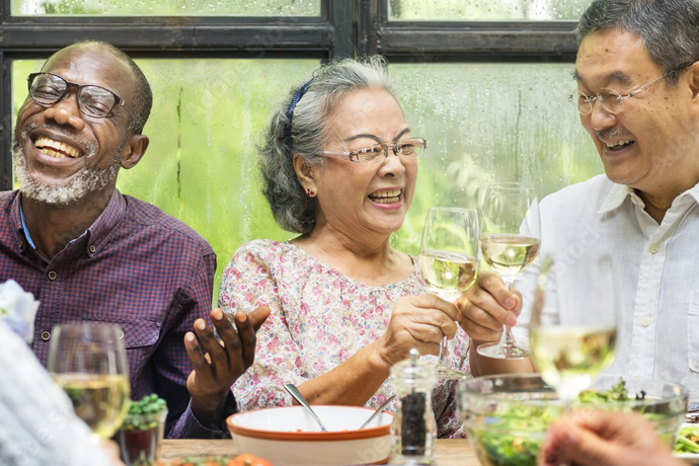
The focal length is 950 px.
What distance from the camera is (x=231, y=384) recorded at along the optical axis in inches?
80.0

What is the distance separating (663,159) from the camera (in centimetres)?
238

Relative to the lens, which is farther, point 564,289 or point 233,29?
point 233,29

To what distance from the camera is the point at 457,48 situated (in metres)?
3.02

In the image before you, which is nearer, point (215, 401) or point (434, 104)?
point (215, 401)

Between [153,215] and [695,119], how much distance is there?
1434mm

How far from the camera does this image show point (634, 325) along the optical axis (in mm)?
2413

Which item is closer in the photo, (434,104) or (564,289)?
(564,289)

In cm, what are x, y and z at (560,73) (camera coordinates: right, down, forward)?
(68, -51, 311)

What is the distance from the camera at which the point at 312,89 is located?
8.52 ft

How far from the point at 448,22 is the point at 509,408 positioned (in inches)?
75.1

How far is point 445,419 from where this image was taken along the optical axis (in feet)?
7.73

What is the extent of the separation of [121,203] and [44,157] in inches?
9.2

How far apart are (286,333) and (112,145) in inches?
28.8

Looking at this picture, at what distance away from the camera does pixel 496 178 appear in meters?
3.12

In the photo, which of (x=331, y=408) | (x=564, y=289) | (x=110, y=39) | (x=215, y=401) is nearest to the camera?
(x=564, y=289)

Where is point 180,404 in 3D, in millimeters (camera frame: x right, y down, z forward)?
(-435, 443, 2415)

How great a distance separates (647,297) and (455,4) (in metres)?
1.18

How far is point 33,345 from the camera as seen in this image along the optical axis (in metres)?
2.33

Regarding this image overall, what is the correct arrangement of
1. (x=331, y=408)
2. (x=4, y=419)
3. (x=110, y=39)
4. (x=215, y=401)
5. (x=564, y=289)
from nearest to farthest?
(x=4, y=419) < (x=564, y=289) < (x=331, y=408) < (x=215, y=401) < (x=110, y=39)

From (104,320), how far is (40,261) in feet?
0.77

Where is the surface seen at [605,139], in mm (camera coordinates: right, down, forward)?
(637, -233, 2411)

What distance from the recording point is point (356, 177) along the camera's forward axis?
246 centimetres
